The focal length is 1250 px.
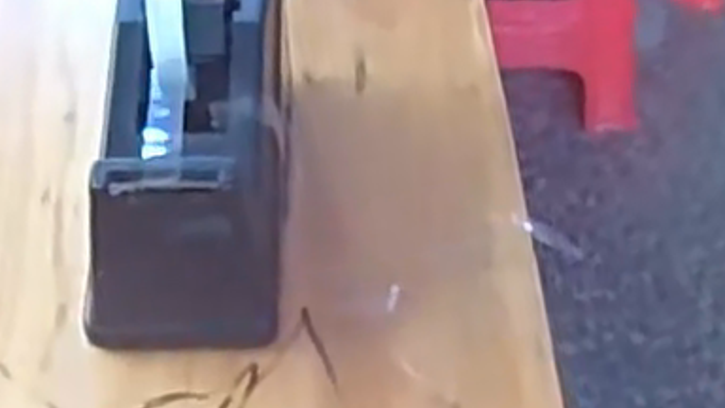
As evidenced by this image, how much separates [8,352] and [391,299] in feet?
0.41

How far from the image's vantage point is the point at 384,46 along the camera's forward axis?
539mm

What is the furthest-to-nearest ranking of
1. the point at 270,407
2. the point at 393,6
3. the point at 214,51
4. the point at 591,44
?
1. the point at 591,44
2. the point at 393,6
3. the point at 214,51
4. the point at 270,407

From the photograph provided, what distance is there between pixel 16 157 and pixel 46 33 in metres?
0.08

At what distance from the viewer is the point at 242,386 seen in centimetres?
39.9

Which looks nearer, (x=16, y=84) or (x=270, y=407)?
(x=270, y=407)

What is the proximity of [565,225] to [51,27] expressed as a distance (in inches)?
40.71

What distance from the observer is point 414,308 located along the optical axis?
0.42 meters

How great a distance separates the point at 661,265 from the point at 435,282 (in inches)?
41.87

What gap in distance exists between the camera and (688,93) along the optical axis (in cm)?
166.5

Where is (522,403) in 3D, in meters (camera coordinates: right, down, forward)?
(0.050, 0.063, 0.393)

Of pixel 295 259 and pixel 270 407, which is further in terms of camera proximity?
pixel 295 259

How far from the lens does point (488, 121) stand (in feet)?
1.64

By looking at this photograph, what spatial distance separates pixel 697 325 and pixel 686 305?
0.102ft

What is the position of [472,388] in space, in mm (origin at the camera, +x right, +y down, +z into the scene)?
(35, 59, 398)

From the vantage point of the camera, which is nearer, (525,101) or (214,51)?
(214,51)

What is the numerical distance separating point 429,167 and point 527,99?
1.26 metres

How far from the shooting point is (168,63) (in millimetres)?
421

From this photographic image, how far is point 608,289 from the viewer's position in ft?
4.63

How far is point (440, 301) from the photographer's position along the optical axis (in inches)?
16.80

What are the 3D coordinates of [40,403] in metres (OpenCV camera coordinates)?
(-0.099, 0.061, 0.397)

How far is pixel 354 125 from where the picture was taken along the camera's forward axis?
0.49 m

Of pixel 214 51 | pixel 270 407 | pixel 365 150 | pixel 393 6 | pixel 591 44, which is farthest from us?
pixel 591 44
